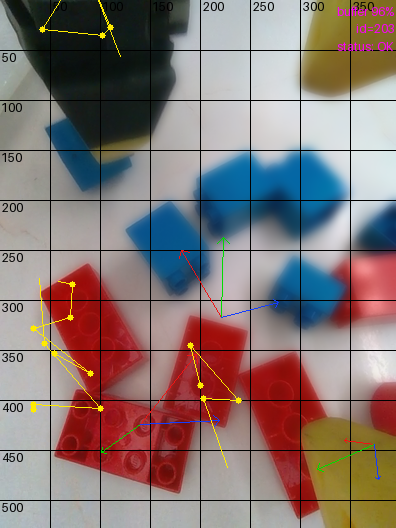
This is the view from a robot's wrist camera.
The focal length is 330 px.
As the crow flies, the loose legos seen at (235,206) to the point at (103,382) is 11.8cm.
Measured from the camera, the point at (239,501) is 15.9cm away.
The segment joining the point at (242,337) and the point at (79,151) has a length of 14.9cm.
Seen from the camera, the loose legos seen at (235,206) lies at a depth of 18.5cm.
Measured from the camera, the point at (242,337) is 16.6cm away.
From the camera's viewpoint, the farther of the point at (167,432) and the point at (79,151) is the point at (79,151).
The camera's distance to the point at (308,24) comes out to 28.3cm.
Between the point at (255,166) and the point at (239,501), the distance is 18.0cm.
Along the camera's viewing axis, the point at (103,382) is 16.2cm out.
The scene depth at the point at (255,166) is 19.4cm.
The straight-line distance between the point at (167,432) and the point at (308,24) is 33.7cm.
